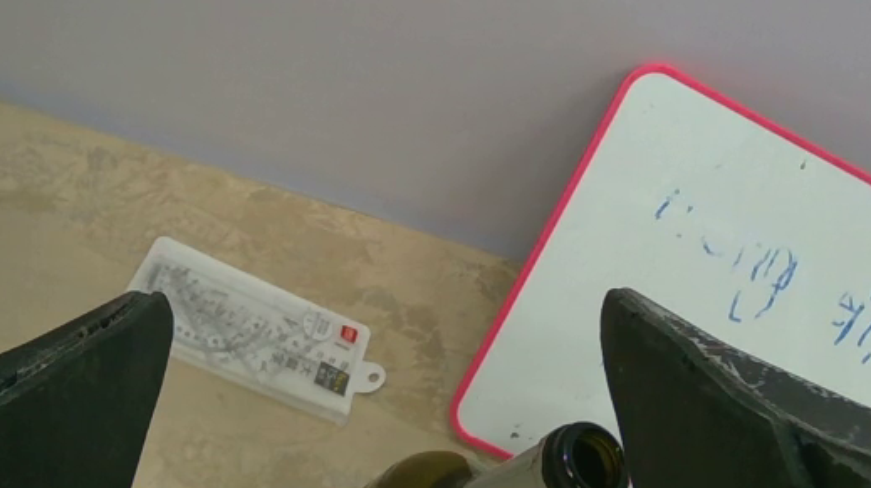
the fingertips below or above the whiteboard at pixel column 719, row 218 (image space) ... below
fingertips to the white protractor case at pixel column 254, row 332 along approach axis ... 189 mm
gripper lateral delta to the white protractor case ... left: 111 mm
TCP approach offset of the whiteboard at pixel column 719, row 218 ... 240 mm
